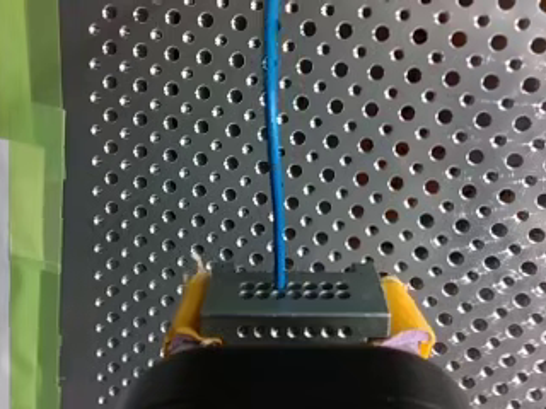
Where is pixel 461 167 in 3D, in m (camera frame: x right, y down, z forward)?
(0.106, -0.021, 0.286)

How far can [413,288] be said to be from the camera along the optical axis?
31.1cm

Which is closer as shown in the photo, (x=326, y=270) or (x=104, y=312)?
(x=326, y=270)

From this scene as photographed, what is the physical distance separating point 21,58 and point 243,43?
0.478 feet

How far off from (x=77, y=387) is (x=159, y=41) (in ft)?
0.85

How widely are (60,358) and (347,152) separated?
0.26 metres

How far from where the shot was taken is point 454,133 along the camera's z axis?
0.28 metres

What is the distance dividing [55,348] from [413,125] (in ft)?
0.98

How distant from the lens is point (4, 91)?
0.34 m

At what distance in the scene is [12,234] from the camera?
36.7 cm

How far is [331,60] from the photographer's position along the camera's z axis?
289 mm

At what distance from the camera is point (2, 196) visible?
1.188 ft

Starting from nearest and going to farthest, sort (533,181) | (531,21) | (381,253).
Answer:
(531,21), (533,181), (381,253)

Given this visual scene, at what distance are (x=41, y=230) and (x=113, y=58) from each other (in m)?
0.13

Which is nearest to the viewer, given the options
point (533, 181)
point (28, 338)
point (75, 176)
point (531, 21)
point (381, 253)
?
point (531, 21)

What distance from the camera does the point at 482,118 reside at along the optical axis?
0.28 metres

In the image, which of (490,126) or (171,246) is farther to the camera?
(171,246)

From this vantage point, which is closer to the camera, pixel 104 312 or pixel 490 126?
pixel 490 126

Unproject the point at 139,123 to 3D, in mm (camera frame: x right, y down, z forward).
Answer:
(-84, -51, 327)

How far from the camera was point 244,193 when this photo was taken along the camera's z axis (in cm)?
32.0

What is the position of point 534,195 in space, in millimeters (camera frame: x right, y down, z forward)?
(145, -5, 281)

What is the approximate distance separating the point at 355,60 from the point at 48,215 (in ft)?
0.75

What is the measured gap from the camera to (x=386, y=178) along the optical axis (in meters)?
0.30
